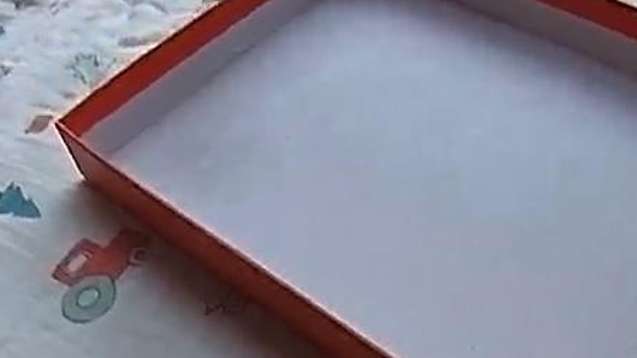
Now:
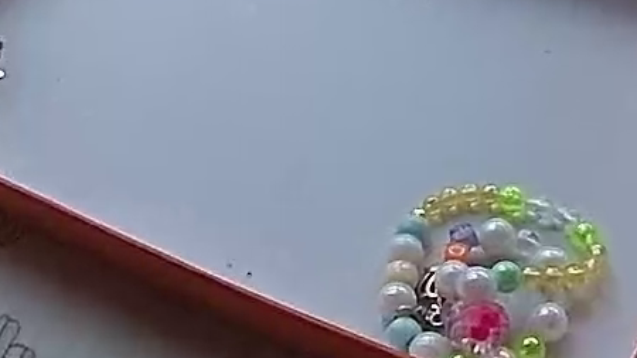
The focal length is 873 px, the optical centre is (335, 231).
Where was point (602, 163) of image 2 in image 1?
out of view
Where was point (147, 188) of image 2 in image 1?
[371, 288]
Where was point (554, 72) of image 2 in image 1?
out of view
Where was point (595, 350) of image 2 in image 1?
out of view
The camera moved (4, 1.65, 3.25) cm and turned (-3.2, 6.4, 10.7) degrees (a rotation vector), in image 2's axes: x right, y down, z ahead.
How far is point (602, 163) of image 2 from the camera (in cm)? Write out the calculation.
Same point in image 1: out of view, so can't triangulate
Depth by eye ≈ 24.3 cm
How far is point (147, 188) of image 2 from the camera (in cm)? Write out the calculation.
Same point in image 1: (371, 288)
Lens distortion: small
Without the rotation = (371, 288) rotated by (3.2, -6.4, -10.7) degrees = (279, 241)
Shift in x = 279 − 147 = 132 px
Pixels from centre = 279 − 335 = -56 px
Depth = (focal length × move right − pixels from centre × move ahead) ÷ shift = (873 × 4 − (-56) × 3.25) ÷ 132 = (3492 − (-182)) ÷ 132 = 3674 ÷ 132 = 27.8 cm
